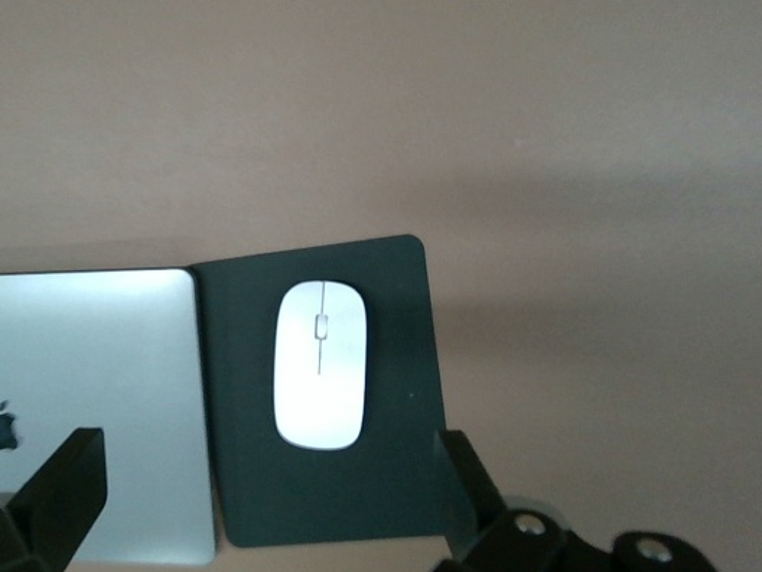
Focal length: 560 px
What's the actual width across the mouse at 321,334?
Approx. 2.3 inches

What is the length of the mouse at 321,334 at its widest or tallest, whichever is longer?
Approx. 4.5 inches

